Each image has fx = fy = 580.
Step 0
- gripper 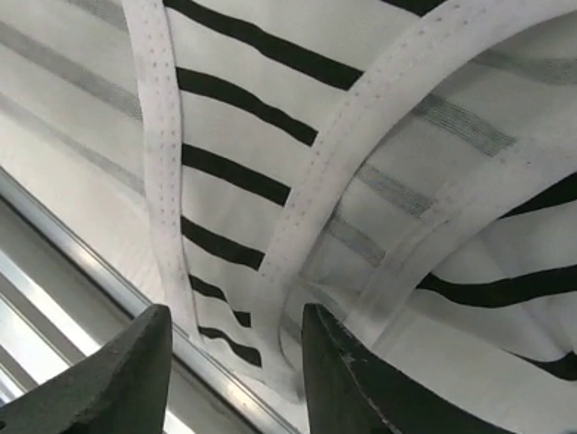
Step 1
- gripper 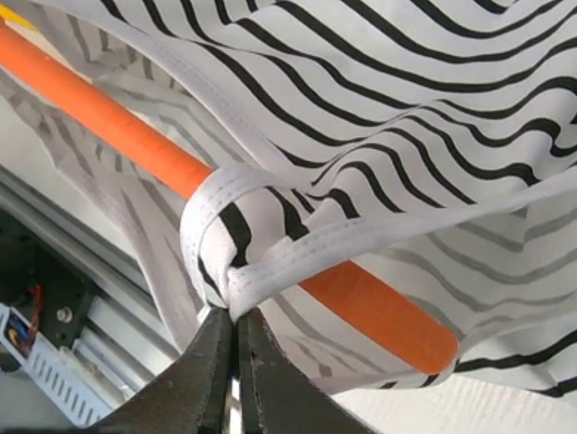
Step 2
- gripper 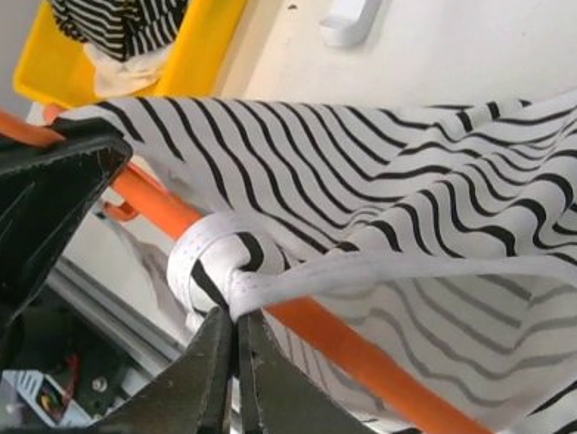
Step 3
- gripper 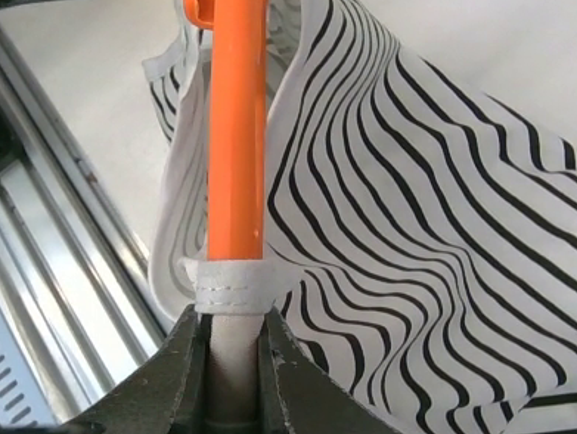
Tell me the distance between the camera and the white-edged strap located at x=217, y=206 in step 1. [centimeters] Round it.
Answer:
15
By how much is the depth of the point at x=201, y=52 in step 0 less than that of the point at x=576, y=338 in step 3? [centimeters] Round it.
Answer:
19
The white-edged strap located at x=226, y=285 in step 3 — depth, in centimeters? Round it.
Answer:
11
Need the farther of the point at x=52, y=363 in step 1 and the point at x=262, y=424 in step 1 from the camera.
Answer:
point at x=52, y=363 in step 1
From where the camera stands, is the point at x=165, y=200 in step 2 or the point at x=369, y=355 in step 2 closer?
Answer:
point at x=369, y=355 in step 2
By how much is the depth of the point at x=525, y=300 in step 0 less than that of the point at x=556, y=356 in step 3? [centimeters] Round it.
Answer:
20
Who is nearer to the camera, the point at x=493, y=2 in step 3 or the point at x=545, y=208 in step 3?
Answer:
point at x=545, y=208 in step 3
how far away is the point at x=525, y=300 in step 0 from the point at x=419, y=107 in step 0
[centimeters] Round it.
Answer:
5
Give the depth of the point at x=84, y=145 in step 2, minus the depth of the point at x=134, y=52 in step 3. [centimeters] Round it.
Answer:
-24
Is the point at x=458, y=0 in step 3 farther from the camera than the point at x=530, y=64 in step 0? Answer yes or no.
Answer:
Yes
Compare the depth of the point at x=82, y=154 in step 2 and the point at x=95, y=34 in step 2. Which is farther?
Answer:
point at x=95, y=34 in step 2
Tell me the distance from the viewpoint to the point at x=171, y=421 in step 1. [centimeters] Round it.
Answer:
7
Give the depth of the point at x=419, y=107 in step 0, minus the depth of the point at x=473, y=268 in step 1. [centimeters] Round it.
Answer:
-15
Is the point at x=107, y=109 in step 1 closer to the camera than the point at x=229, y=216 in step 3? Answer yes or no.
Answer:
No
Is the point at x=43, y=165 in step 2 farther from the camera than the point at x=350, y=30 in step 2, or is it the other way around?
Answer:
point at x=350, y=30 in step 2
